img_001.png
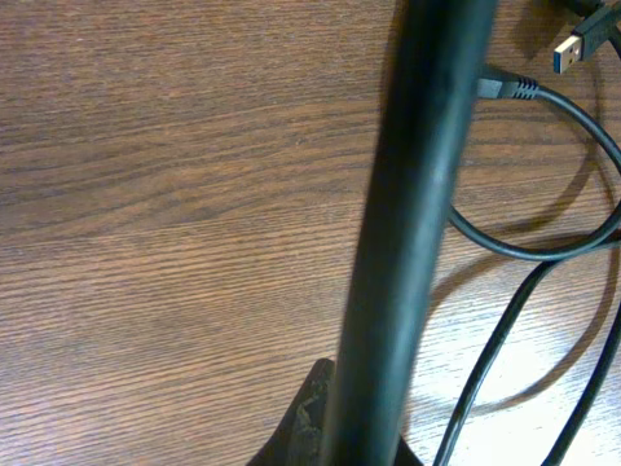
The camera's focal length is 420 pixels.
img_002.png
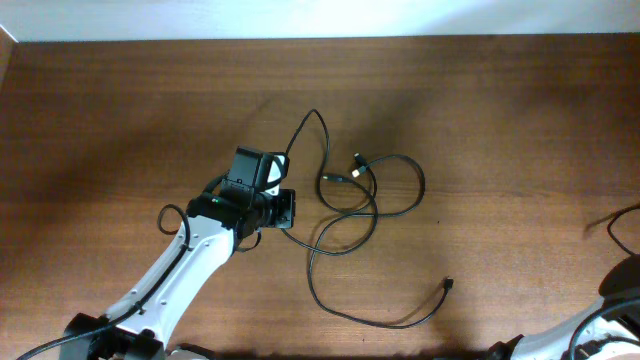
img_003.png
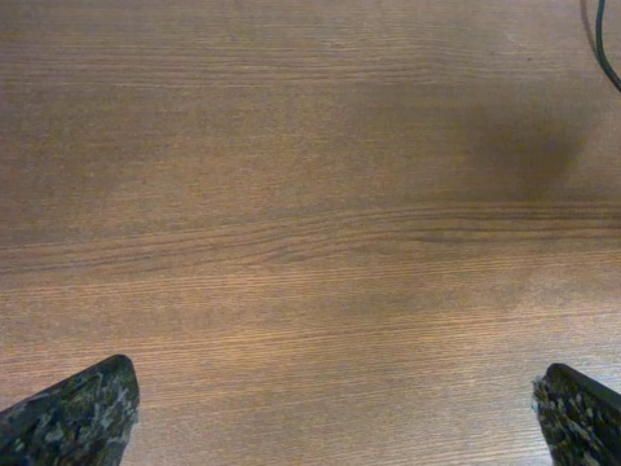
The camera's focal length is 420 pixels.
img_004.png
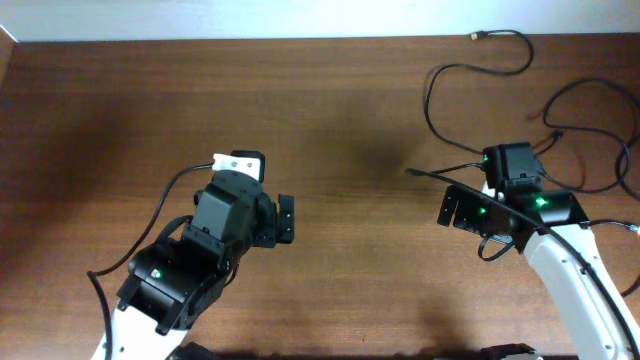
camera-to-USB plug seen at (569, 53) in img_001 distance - 187 mm.
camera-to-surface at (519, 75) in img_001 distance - 192 mm.
